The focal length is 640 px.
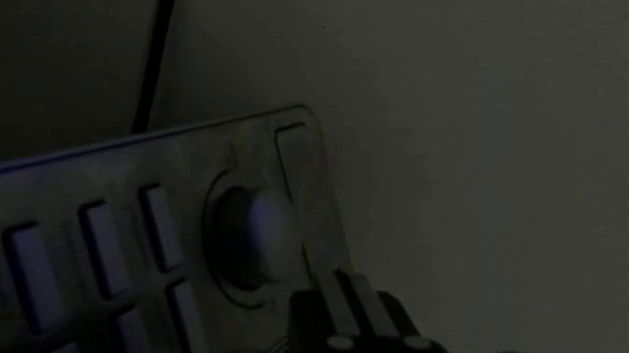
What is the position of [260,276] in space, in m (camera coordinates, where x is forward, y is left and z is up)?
(0.201, 0.017, -0.032)

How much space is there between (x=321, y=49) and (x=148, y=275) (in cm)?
14.9

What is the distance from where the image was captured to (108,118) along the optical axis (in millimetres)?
341

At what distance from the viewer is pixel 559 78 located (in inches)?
9.71

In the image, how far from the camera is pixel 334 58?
0.28 m

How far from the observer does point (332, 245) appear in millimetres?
268

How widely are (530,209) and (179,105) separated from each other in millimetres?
167

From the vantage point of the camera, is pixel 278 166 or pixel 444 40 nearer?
pixel 278 166

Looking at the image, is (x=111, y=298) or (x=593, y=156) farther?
(x=593, y=156)

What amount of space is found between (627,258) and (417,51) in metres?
0.11

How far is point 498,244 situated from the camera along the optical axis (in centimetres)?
26.4

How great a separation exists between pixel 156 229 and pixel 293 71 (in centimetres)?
13.7

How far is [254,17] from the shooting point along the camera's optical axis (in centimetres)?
29.3

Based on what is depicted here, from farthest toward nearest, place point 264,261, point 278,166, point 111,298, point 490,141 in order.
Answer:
point 490,141
point 278,166
point 264,261
point 111,298

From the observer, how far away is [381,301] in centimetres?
15.5

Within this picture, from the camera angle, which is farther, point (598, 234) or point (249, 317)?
point (598, 234)

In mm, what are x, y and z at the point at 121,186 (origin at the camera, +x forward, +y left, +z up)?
(162, 50, -2)

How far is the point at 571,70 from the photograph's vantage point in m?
0.24

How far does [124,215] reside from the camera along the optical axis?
16.2 cm

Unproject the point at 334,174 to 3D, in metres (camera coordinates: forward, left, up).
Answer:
(0.288, -0.008, 0.001)

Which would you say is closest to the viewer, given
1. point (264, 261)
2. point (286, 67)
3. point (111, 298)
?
point (111, 298)

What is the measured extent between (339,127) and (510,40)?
0.07m

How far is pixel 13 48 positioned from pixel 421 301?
26.8 cm
